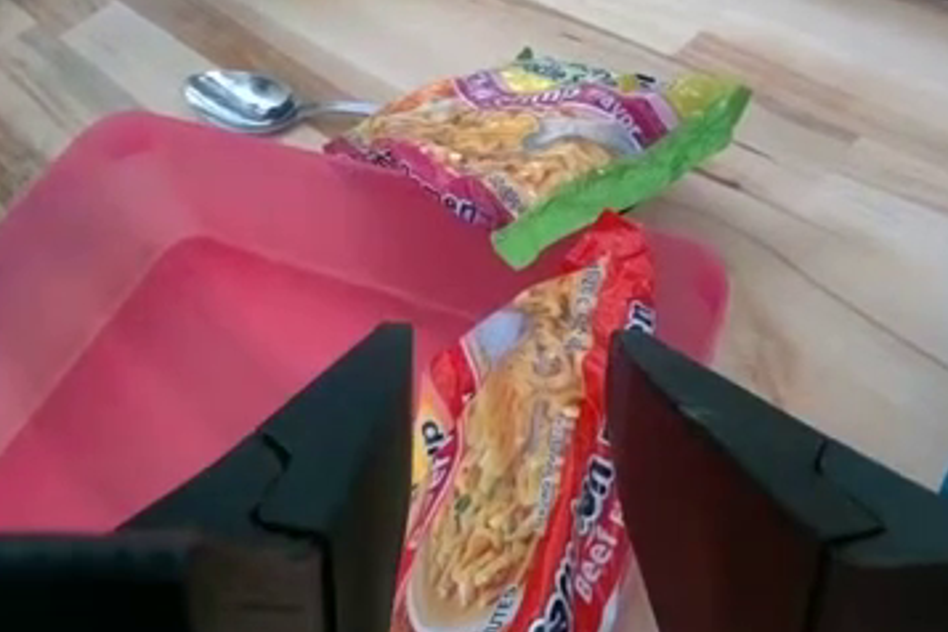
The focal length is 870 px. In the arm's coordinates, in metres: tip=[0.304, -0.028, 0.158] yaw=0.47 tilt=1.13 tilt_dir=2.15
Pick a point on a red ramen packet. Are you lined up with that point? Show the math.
Red ramen packet: pixel (513, 566)
Where the gripper would land if it went straight down: (584, 586)
Error right in the image ≈ -0.014 m
Error up in the image ≈ 0.006 m
Image right, in the arm's axes = (cos(yaw), sin(yaw)) = (cos(0.47), sin(0.47)) = (0.892, 0.453)
Image up, in the arm's axes = (-sin(yaw), cos(yaw)) = (-0.453, 0.892)
Move = error right × image right + error up × image up = -0.014 × (0.892, 0.453) + 0.006 × (-0.453, 0.892) = (-0.015, -0.001) m
New position = tip + move = (0.304, -0.028) + (-0.015, -0.001) = (0.289, -0.029) m
Length of the move = √((-0.015)² + (-0.001)²) = 0.015 m
Lined up (within 0.02 m)? 0.015 < 0.02, so yes
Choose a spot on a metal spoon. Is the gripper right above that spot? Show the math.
Metal spoon: pixel (235, 96)
Where the gripper would land if it went straight down: (584, 586)
Error right in the image ≈ -0.144 m
Error up in the image ≈ 0.266 m
Image right, in the arm's axes = (cos(yaw), sin(yaw)) = (cos(0.47), sin(0.47)) = (0.892, 0.453)
Image up, in the arm's axes = (-sin(yaw), cos(yaw)) = (-0.453, 0.892)
Move = error right × image right + error up × image up = -0.144 × (0.892, 0.453) + 0.266 × (-0.453, 0.892) = (-0.249, 0.172) m
New position = tip + move = (0.304, -0.028) + (-0.249, 0.172) = (0.055, 0.144) m
Length of the move = √((-0.249)² + 0.172²) = 0.303 m
Lined up (within 0.02 m)? 0.303 ≥ 0.02, so no
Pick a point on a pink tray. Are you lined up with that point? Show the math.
Pink tray: pixel (205, 253)
Where the gripper would land if it went straight down: (584, 586)
Error right in the image ≈ -0.154 m
Error up in the image ≈ 0.188 m
Image right, in the arm's axes = (cos(yaw), sin(yaw)) = (cos(0.47), sin(0.47)) = (0.892, 0.453)
Image up, in the arm's axes = (-sin(yaw), cos(yaw)) = (-0.453, 0.892)
Move = error right × image right + error up × image up = -0.154 × (0.892, 0.453) + 0.188 × (-0.453, 0.892) = (-0.223, 0.098) m
New position = tip + move = (0.304, -0.028) + (-0.223, 0.098) = (0.081, 0.070) m
Length of the move = √((-0.223)² + 0.098²) = 0.244 m
Lined up (within 0.02 m)? 0.244 ≥ 0.02, so no
